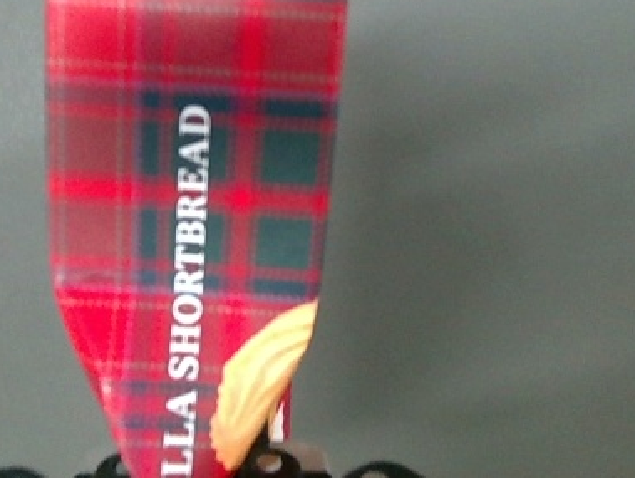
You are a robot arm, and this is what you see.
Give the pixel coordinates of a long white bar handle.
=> I'd need a view that shows the long white bar handle, and this one doesn't.
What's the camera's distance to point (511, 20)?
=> Roughly 33.4 centimeters from the viewpoint.
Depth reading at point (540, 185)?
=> Around 36.0 centimeters.
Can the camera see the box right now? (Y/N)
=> Y.
